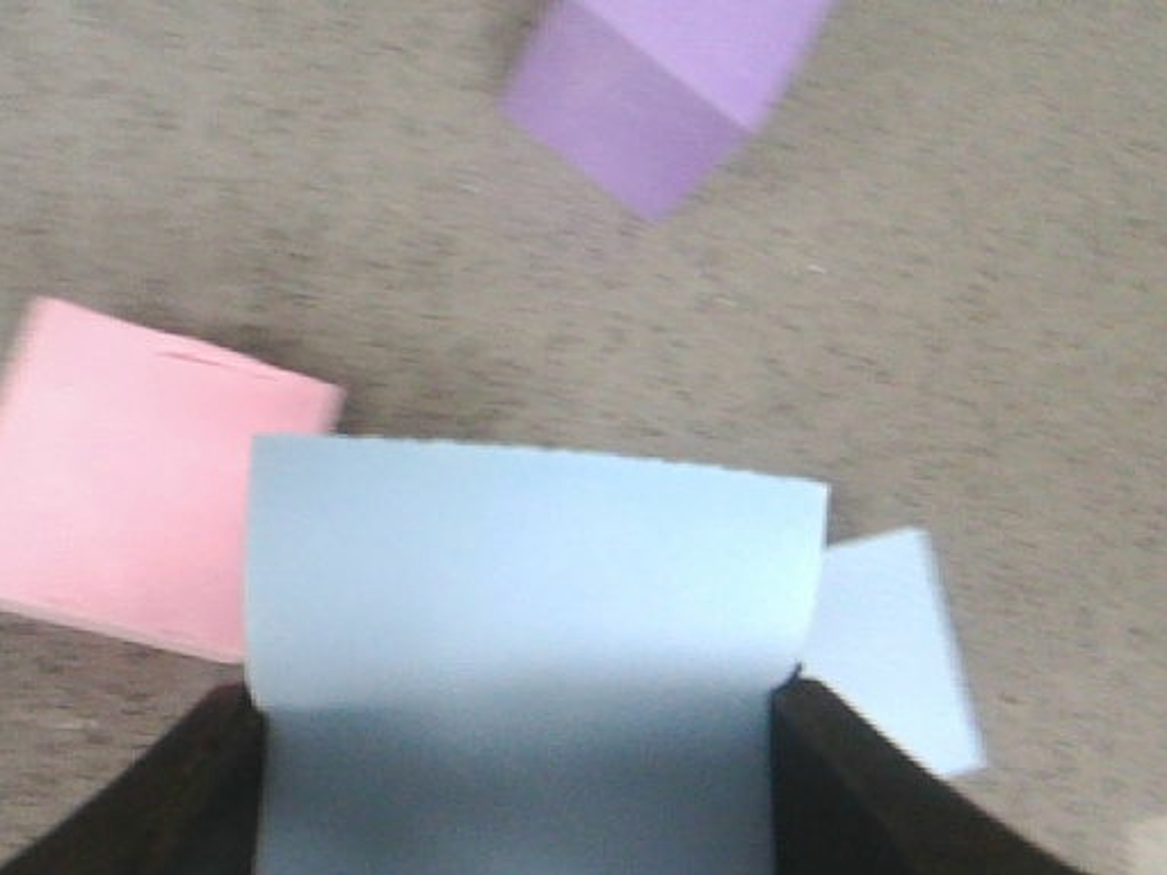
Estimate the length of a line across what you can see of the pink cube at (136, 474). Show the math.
Actual span ≈ 6.1 cm
Edges: (86, 626), (182, 338)
Span in the image = √((182 − 86)² + (626 − 338)²) = 304 px
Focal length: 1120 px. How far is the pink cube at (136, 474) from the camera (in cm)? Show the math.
Depth = focal length × actual span ÷ span in the image = 1120 × 6.1 ÷ 304 = 22.5 cm
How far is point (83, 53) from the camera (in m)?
0.30
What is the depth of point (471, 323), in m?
0.32
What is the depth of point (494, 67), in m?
0.33
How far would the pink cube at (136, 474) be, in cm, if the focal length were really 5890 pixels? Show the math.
Depth = focal length × actual span ÷ span in the image = 5890 × 6.1 ÷ 304 = 118.2 cm
